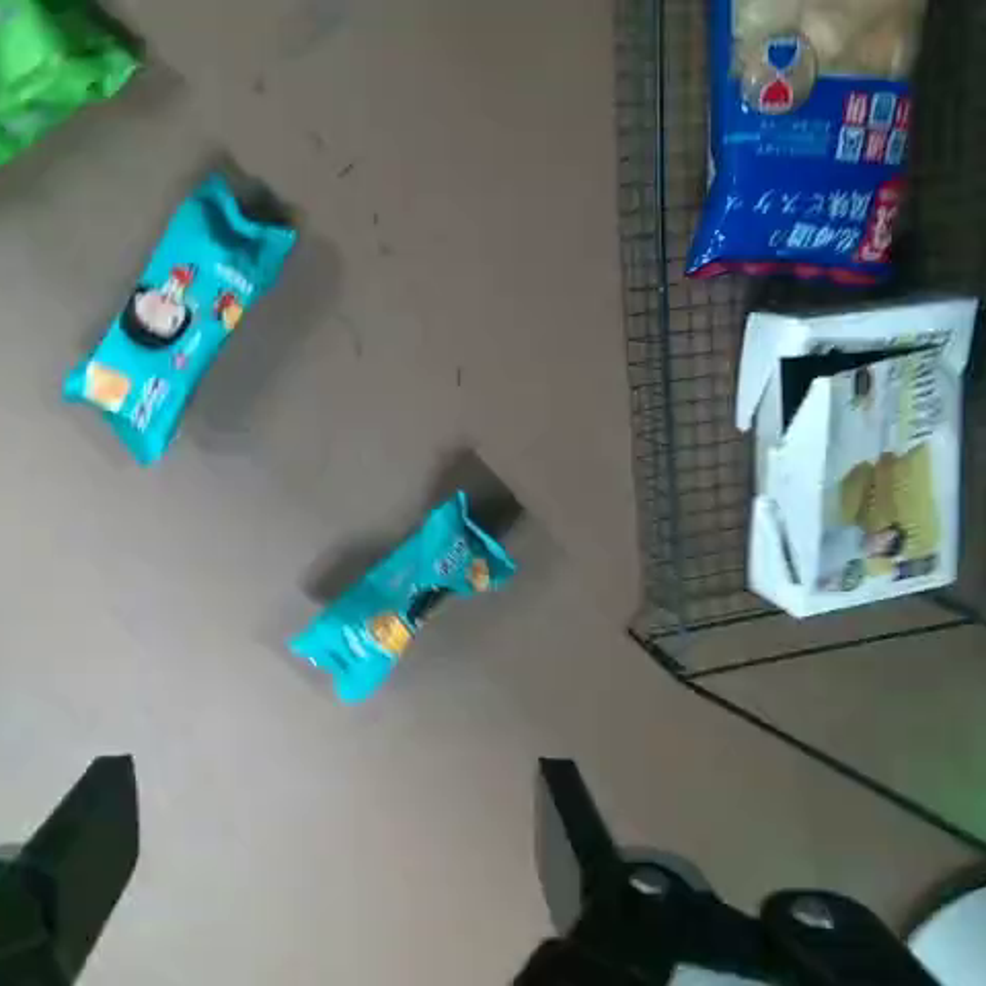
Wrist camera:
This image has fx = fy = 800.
(1) With respect to the gripper, is the small box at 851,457 located on the left or on the right?
Solution: right
(2) Along the line the hand is pointing, how far ahead of the fingertips does the small box lie in millimetres?
Solution: around 243 mm
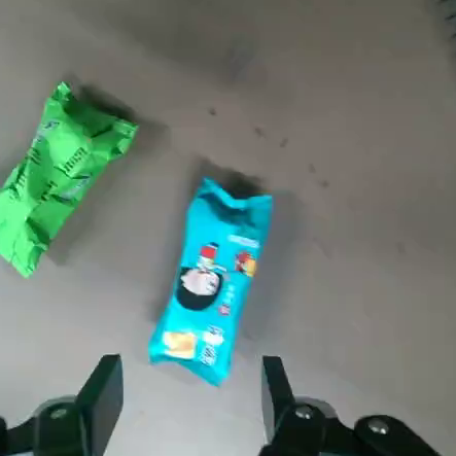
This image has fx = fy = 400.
(3) With respect to the gripper, is the green chips bag at 45,204 located on the left or on the right?
Solution: left
(4) Along the line the hand is pointing, how far ahead of the fingertips does the teal-blue chips bag at 209,282 lie in millimetres?
Solution: around 101 mm
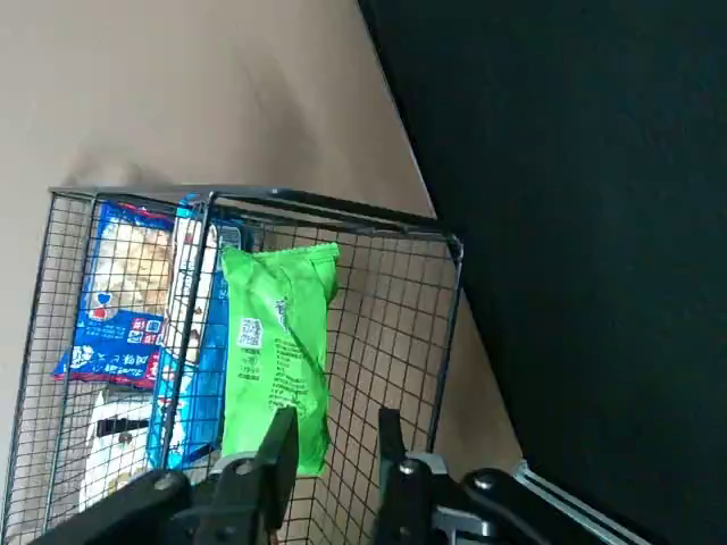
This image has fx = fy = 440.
(5) With respect to the gripper, is the green chips bag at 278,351 located on the left or on the right?
Solution: left
(6) Along the line the hand is pointing, how far ahead of the fingertips does the green chips bag lie in millimetres?
Solution: around 22 mm
